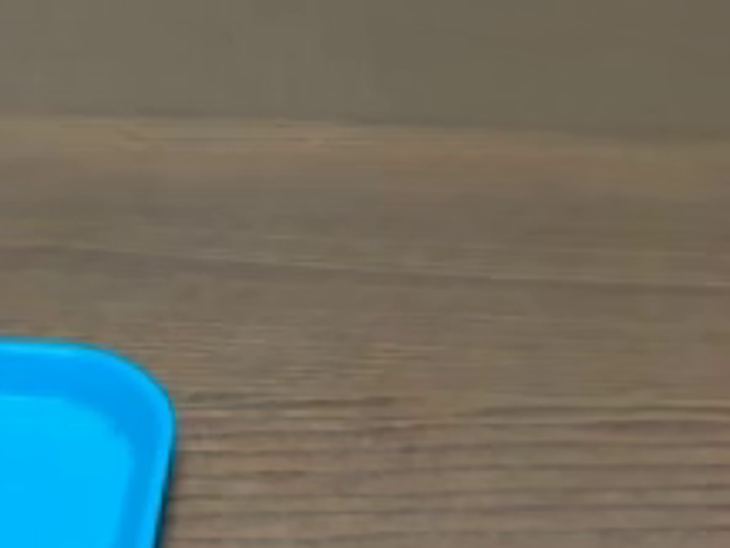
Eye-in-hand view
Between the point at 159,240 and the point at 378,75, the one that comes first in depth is the point at 159,240.
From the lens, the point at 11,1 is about 57.8 cm away.
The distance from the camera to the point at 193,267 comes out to 47.2 cm.
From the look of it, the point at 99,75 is 60.1 cm from the camera.
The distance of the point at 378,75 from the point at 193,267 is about 19.1 cm.
